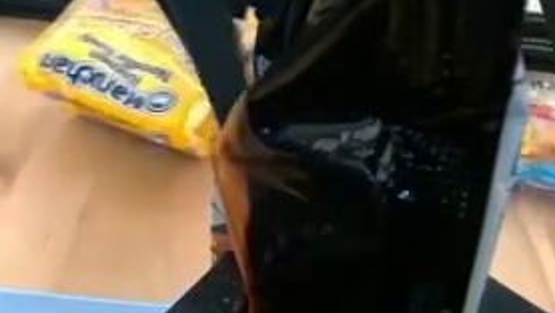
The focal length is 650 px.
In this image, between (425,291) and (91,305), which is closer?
(425,291)

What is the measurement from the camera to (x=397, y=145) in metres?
0.073

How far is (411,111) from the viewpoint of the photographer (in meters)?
0.072

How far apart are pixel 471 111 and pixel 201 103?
1.063 feet

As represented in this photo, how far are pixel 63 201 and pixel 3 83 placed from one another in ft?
0.473

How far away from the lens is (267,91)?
0.079 meters

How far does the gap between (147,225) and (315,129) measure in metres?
0.317

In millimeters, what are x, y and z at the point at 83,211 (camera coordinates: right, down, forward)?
(-116, 33, 383)

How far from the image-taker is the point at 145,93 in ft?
1.277

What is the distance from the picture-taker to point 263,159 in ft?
0.257

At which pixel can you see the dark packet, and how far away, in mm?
(379,159), 74 mm

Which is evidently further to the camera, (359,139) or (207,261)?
(207,261)

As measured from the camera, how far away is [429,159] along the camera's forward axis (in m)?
0.072

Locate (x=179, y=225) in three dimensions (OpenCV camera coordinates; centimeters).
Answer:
(-5.8, 4.1, 38.2)

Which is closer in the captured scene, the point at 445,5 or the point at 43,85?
the point at 445,5

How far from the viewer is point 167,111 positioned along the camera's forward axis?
384 millimetres

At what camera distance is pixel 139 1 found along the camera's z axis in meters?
0.438
